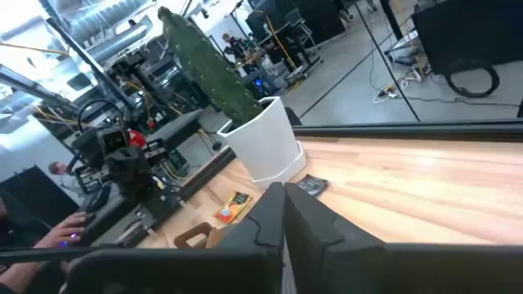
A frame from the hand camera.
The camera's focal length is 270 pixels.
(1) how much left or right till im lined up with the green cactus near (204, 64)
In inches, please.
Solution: 4 inches to the left
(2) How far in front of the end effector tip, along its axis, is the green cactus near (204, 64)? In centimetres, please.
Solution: 38 centimetres
